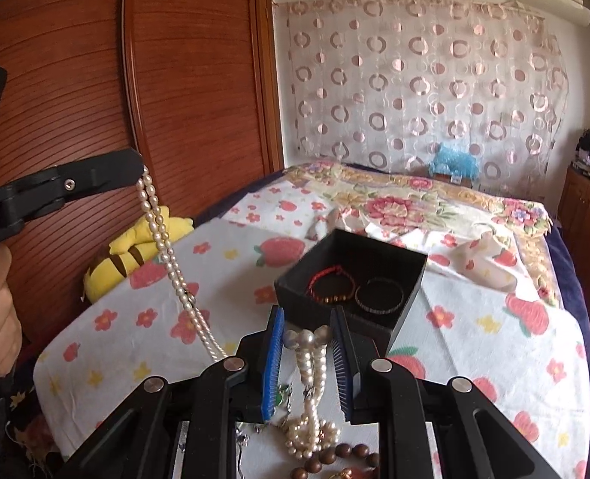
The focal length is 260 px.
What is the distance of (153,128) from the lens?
0.794 meters

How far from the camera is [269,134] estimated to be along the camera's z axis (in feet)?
4.488

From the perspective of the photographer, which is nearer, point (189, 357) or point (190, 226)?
point (189, 357)

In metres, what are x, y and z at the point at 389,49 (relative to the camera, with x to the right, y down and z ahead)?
(0.672, -1.419, 1.487)

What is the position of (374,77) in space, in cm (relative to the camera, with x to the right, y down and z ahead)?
(58.7, -123.8, 166.8)

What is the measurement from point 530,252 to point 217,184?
4.486 feet

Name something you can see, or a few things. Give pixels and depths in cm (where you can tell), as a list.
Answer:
- pearl necklace [167,256]
- black box [352,286]: 32.2 cm

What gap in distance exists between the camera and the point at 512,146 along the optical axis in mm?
1331

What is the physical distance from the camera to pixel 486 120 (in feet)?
4.560

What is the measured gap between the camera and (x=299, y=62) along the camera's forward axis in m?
1.878

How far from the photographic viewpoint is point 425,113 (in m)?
1.632

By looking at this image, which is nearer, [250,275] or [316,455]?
[316,455]

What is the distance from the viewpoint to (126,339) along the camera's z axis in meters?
0.275

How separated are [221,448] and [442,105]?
6.933ft

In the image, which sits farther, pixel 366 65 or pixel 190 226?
pixel 366 65

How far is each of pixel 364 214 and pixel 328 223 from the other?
164 mm

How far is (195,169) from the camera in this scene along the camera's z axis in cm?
101.8

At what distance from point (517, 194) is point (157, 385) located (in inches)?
88.12
